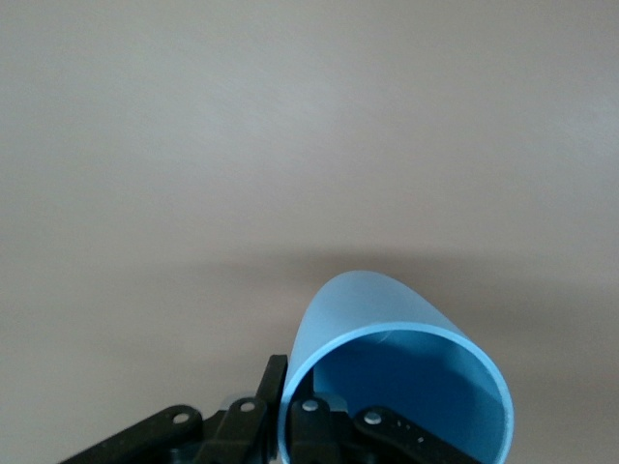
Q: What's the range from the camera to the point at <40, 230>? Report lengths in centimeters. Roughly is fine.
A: Around 32 cm.
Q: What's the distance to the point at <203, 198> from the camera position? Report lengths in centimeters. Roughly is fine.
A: Around 32 cm.
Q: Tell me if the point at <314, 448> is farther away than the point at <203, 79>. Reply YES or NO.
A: NO.
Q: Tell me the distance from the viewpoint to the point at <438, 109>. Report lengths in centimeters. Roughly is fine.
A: Around 30 cm.
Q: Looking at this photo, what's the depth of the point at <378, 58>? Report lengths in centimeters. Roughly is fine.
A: Around 29 cm.
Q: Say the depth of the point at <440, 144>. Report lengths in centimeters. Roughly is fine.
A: Around 31 cm.
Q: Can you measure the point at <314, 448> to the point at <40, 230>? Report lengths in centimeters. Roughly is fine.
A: Around 34 cm.
